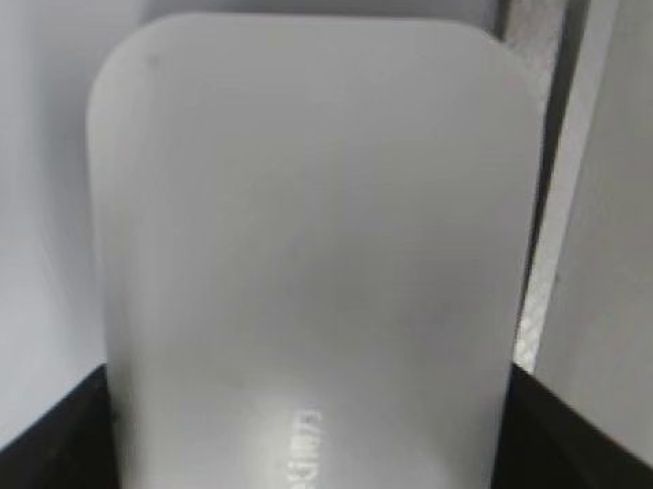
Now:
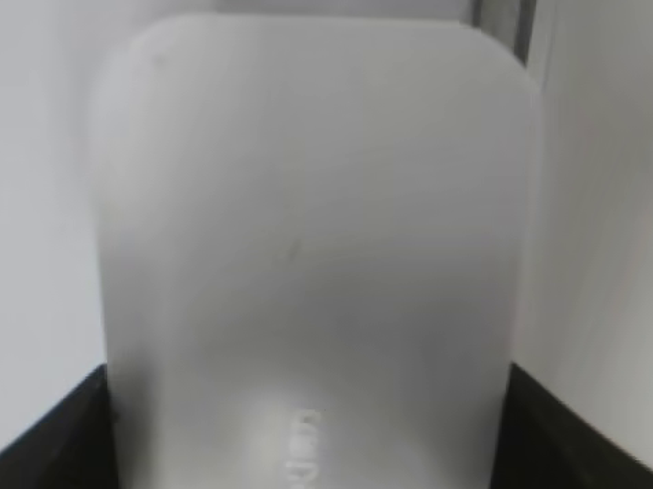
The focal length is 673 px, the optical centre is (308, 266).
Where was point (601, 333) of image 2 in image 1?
out of view
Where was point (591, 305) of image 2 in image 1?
out of view
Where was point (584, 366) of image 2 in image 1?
[644, 372]
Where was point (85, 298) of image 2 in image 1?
out of view
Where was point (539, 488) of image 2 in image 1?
on the gripper
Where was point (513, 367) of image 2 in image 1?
on the gripper
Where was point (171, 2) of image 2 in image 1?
out of view
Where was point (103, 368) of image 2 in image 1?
on the gripper
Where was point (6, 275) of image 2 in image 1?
out of view
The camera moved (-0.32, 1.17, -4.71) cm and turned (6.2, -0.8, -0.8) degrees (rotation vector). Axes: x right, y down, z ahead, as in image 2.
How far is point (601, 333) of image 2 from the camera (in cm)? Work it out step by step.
Match in image 1: out of view, so can't triangulate
Estimated depth ≈ 18.5 cm
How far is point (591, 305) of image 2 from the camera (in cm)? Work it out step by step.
Match in image 1: out of view, so can't triangulate
Estimated depth ≈ 18.2 cm
